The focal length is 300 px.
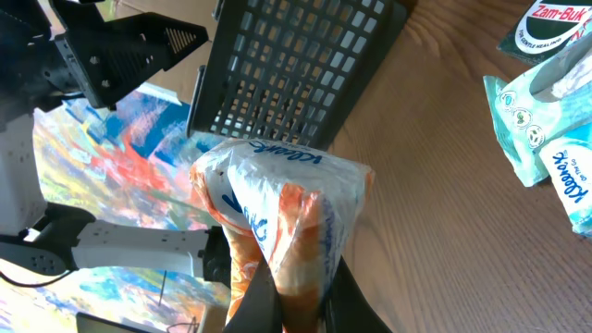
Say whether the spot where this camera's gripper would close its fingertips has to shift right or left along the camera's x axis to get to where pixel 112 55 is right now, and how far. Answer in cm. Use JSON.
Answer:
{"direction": "left", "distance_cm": 16.2}

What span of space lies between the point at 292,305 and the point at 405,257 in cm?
25.5

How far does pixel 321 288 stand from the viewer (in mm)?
68

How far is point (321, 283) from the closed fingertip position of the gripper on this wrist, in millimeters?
30

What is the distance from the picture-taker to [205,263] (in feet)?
1.537

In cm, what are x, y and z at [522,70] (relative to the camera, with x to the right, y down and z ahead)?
(18.3, -7.5, 23.7)

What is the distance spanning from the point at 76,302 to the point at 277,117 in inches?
69.47

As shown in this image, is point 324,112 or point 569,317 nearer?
point 569,317

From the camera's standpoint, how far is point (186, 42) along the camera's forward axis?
0.352 m

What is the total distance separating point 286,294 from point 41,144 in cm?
134.9

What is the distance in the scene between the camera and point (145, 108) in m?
1.007

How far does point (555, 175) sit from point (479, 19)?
222mm

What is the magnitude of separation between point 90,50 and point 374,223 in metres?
0.340

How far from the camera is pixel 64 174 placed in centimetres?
113.7

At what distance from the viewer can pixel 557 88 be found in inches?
6.45

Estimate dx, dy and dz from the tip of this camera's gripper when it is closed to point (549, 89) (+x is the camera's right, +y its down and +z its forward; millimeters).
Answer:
(144, -78, 72)

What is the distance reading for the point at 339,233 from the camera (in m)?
0.067

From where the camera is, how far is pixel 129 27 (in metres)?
0.314

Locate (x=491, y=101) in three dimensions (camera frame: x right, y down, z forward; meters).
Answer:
(0.142, -0.046, 0.213)

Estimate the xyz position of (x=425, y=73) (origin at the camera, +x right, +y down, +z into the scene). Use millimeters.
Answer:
(164, -114, 370)

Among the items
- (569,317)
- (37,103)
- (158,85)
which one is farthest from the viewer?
(158,85)

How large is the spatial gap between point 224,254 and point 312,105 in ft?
1.003

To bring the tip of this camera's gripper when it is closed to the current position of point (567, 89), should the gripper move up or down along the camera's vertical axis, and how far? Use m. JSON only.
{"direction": "up", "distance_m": 0.076}

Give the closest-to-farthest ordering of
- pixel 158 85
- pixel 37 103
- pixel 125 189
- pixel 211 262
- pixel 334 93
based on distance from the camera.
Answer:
pixel 37 103
pixel 211 262
pixel 334 93
pixel 158 85
pixel 125 189

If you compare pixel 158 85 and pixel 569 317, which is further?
pixel 158 85

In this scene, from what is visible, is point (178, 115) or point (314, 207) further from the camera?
point (178, 115)

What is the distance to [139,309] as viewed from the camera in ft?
5.459
